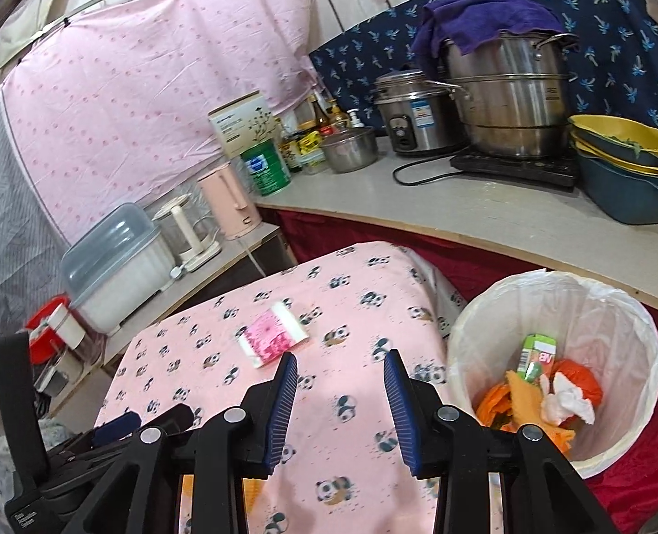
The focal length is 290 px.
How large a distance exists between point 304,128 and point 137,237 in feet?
2.637

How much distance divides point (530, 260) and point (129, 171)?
1.159 metres

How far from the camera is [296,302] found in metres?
0.461

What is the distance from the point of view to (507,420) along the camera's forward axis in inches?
10.72

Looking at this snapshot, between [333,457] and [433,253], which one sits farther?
[433,253]

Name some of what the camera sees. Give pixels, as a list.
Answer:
- white-lined trash bin (636, 321)

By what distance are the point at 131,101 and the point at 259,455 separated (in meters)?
1.174

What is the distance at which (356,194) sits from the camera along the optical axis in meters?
0.678

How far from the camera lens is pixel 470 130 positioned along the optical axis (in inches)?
20.18

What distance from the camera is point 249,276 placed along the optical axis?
84.2 cm

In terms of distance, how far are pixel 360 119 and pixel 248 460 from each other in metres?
1.304

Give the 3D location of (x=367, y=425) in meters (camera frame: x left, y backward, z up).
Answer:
(-0.036, -0.249, -0.154)

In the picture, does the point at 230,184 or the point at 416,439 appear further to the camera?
the point at 230,184

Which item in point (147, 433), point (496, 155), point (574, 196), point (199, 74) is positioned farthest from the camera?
point (199, 74)

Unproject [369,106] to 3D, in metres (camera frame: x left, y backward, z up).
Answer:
(-0.171, -1.116, 0.710)

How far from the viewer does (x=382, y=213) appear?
541mm

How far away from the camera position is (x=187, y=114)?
0.888 meters

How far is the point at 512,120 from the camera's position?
403 millimetres
